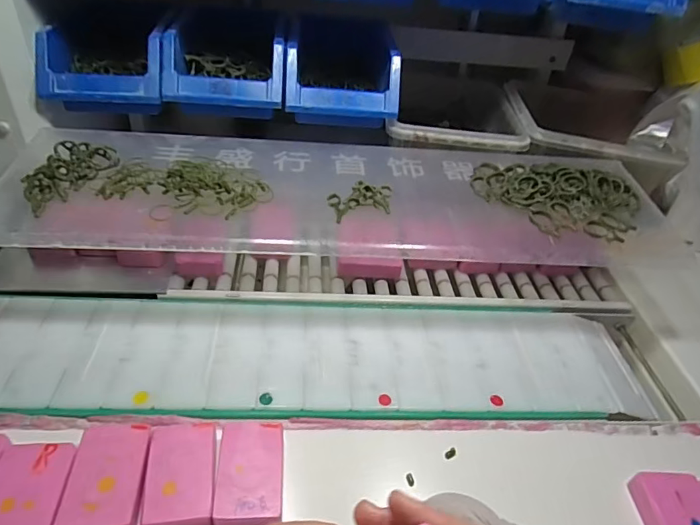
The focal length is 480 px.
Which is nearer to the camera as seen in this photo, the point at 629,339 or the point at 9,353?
the point at 9,353

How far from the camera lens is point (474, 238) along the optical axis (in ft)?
1.370

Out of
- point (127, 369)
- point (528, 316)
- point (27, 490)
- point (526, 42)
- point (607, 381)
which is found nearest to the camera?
point (27, 490)

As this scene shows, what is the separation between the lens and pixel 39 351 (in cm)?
39.0

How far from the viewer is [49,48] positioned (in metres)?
0.488

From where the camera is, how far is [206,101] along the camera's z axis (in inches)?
19.38

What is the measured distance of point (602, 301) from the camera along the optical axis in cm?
52.3

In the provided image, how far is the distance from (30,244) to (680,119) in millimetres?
690

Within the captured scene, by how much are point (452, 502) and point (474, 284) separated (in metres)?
0.267

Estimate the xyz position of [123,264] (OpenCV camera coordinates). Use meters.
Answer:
(-0.236, 0.002, 0.491)

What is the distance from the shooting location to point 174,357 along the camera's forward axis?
1.298 feet

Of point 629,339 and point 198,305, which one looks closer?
point 198,305

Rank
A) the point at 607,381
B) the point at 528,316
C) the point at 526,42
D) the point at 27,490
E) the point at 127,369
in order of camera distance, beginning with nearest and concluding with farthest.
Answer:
the point at 27,490
the point at 127,369
the point at 607,381
the point at 528,316
the point at 526,42

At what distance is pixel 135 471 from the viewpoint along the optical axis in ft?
1.031

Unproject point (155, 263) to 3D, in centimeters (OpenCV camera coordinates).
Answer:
(-19.9, 0.1, 48.5)

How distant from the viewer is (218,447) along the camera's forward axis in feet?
1.097

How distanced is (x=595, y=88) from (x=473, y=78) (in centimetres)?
16.6

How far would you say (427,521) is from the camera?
0.653ft

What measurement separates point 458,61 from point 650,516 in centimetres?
56.8

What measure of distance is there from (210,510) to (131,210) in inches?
9.50

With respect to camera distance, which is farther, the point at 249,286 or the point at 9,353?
the point at 249,286

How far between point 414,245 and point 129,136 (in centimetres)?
31.5

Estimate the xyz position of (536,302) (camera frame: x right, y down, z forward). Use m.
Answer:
(0.199, 0.042, 0.511)
